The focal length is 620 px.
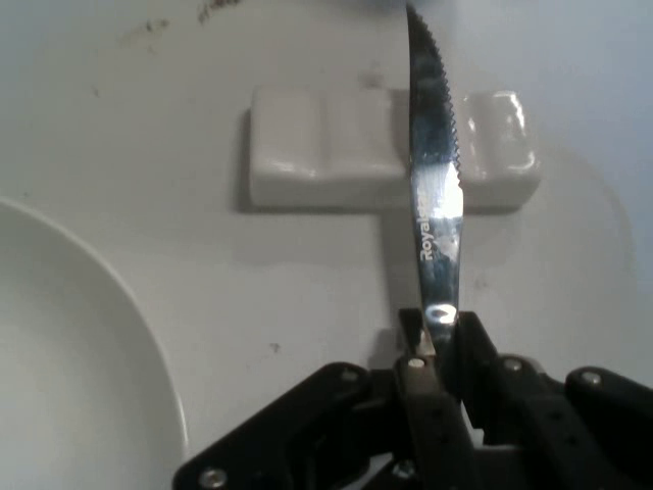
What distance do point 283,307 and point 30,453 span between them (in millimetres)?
87

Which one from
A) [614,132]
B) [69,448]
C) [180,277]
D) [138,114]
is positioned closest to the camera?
[69,448]

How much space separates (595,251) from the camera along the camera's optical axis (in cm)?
23.3

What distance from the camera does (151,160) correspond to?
0.228 meters

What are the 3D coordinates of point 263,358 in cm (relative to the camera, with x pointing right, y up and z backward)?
(-2.1, -3.8, -20.5)

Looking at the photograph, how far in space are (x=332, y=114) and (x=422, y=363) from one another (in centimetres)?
11.2

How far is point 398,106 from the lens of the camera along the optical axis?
0.736 ft

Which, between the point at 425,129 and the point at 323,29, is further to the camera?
the point at 323,29

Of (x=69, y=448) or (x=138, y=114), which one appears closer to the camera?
(x=69, y=448)

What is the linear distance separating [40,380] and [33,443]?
0.060 feet

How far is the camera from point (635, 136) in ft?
0.838

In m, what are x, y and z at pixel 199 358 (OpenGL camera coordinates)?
(-0.042, -0.038, -0.203)

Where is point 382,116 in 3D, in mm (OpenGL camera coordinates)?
(20, 46, -222)

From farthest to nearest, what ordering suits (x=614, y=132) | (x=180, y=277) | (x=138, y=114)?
(x=614, y=132), (x=138, y=114), (x=180, y=277)

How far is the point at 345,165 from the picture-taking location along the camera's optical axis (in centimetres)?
21.3

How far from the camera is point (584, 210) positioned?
0.786ft

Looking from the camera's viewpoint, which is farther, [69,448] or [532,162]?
[532,162]

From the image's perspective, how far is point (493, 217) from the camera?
0.768 feet

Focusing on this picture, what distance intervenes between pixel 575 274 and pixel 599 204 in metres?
0.032

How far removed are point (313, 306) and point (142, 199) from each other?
2.86 inches

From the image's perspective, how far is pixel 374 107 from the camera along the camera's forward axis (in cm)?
22.4

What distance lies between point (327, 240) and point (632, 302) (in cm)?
11.3

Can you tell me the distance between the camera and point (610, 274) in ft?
0.756
